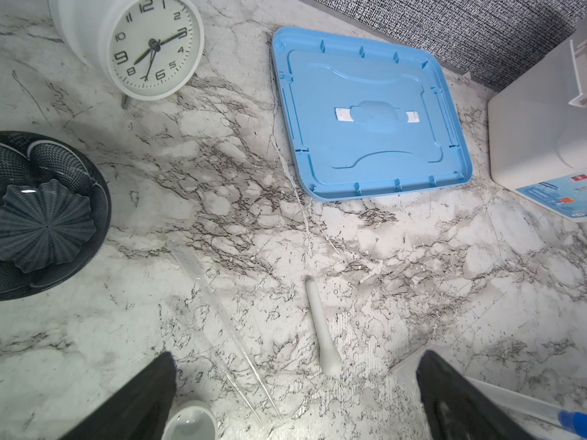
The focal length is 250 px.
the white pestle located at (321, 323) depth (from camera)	28 cm
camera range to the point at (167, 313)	24 cm
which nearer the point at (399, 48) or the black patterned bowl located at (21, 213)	the black patterned bowl located at (21, 213)
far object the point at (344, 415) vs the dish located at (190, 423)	the point at (344, 415)
